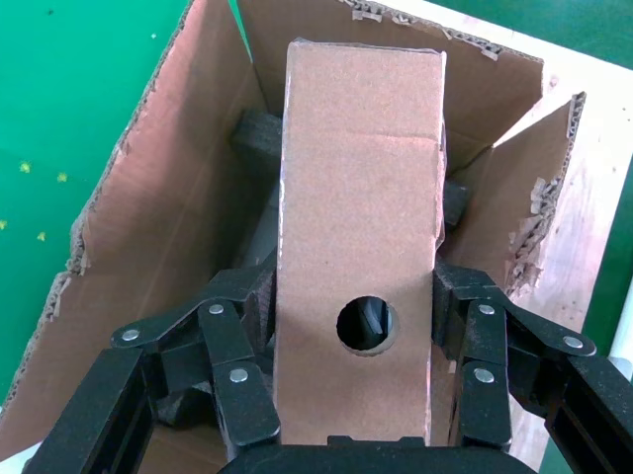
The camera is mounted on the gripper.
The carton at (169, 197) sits 392 mm from the camera.
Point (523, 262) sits 301 mm from the camera.
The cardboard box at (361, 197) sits 136 mm from the camera.
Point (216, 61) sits 362 mm from the camera.
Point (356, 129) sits 136 mm from the camera.
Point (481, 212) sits 406 mm from the camera.
